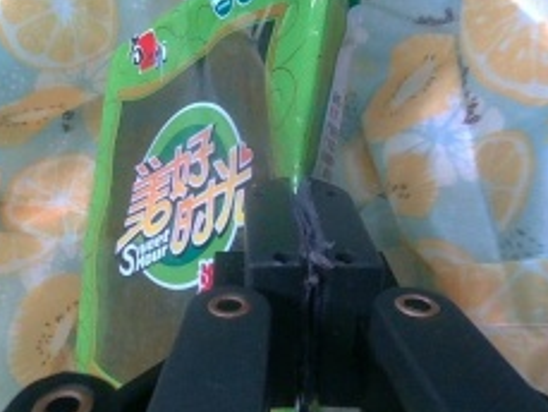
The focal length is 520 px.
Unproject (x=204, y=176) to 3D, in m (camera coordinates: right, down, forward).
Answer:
(-0.018, -0.008, 0.135)

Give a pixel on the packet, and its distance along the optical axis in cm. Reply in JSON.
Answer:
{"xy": [214, 140], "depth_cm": 13.5}

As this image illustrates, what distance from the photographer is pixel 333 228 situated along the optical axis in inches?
3.45

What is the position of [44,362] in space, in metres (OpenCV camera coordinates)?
(-0.090, 0.061, 0.198)

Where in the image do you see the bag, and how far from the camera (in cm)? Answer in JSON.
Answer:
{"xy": [477, 94], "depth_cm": 16.0}

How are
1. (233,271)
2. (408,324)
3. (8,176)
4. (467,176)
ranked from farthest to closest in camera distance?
(8,176) > (467,176) > (233,271) > (408,324)

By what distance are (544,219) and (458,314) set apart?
0.071m

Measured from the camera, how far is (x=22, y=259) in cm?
20.4

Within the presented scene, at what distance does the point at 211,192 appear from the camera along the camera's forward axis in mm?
130

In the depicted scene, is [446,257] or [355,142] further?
[355,142]

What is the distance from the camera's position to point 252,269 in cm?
7.8

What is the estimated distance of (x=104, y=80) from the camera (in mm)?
212

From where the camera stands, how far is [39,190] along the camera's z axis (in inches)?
8.69

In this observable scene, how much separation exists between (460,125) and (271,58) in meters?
0.076

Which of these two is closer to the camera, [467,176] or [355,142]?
[467,176]

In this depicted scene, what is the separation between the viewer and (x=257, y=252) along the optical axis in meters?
0.081

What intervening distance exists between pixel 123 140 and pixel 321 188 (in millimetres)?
97

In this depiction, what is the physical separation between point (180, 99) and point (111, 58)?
0.219ft

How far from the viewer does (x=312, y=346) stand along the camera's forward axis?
0.081 m
